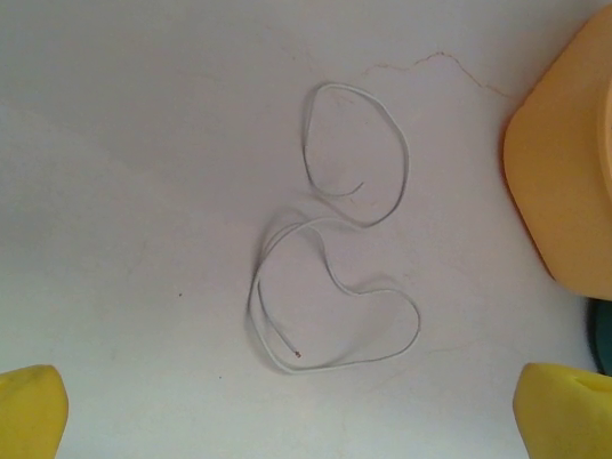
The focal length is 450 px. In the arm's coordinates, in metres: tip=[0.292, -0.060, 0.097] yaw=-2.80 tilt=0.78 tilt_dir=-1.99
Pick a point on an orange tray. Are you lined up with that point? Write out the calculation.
Orange tray: pixel (571, 198)
Where the gripper would land if lowered vertically: (161, 334)
Gap right in the image ≈ 0.211 m
Gap up in the image ≈ 0.059 m
Image right, in the arm's axes = (cos(yaw), sin(yaw)) = (cos(-2.80), sin(-2.80)) = (-0.942, -0.335)
Image up, in the arm's axes = (-sin(yaw), cos(yaw)) = (0.335, -0.942)
Move = gap right × image right + gap up × image up = 0.211 × (-0.942, -0.335) + 0.059 × (0.335, -0.942) = (-0.179, -0.126) m
Target = tip + move = (0.292, -0.060) + (-0.179, -0.126) = (0.113, -0.186) m
Length of the move = √((-0.179)² + (-0.126)²) = 0.219 m
Lined up (within 0.02 m)? 0.219 ≥ 0.02, so no
